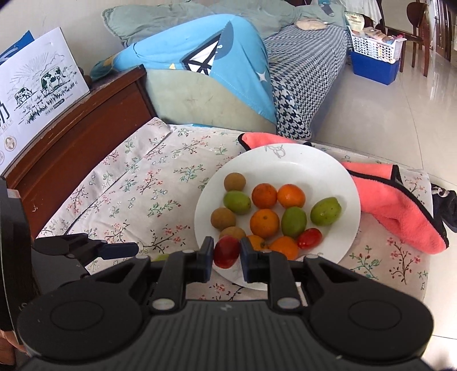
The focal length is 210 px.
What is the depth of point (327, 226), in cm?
21.1
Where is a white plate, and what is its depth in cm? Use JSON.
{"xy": [305, 166], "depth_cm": 27.1}
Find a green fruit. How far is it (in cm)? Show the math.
Pixel: (294, 218)
Edges: (281, 218), (306, 225)
Size in the image = √((306 − 281)² + (225 − 218)²) = 26 px
Actual size ≈ 2.7 cm
Depth = focal length × actual size / size in the image = 210 × 2.7 / 26 = 21.8 cm
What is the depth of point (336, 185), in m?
0.233
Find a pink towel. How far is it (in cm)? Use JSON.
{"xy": [383, 195], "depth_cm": 19.2}
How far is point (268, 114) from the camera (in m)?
0.382
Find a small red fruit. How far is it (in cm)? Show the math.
Pixel: (227, 249)
Edges: (219, 267), (233, 237)
Size in the image = √((233 − 219)² + (267 − 237)²) = 33 px
Actual size ≈ 2.2 cm
Depth = focal length × actual size / size in the image = 210 × 2.2 / 33 = 14.0 cm
